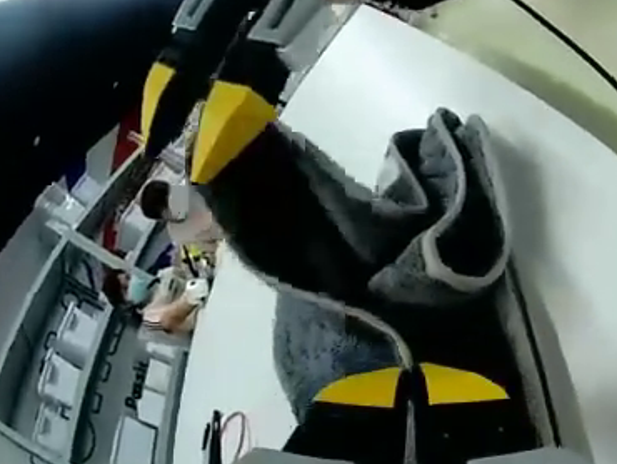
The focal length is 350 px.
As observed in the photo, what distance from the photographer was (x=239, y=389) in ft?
1.397

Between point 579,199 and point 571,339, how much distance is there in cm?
6.2

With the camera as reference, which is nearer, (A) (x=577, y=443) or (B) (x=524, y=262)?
(A) (x=577, y=443)

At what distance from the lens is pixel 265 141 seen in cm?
16.4

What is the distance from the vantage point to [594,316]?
9.5 cm

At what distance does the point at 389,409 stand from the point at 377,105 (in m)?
0.366

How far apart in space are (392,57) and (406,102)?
15.0cm

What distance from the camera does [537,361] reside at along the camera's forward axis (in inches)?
4.41

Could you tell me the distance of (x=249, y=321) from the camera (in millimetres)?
487

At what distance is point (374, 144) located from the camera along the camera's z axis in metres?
0.346

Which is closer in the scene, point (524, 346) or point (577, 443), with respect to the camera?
point (577, 443)

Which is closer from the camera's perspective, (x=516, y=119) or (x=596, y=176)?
(x=596, y=176)

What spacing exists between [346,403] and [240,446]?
0.354 meters

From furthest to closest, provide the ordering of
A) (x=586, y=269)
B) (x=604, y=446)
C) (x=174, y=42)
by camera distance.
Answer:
(x=174, y=42), (x=586, y=269), (x=604, y=446)

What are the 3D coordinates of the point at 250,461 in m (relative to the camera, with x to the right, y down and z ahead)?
(-0.015, 0.045, 0.060)

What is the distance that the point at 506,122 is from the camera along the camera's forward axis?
18.0cm

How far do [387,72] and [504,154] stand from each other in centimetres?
28.5

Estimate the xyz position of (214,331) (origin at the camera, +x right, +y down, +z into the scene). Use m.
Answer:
(-0.203, 0.202, 0.699)

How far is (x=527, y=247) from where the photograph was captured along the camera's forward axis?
13.7 centimetres

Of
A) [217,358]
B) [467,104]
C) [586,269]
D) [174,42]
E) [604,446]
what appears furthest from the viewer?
[217,358]

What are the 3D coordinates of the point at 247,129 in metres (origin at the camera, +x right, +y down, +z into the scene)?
(-0.028, -0.043, 0.146)

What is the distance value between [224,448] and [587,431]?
0.453m

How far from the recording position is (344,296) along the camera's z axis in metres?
0.151
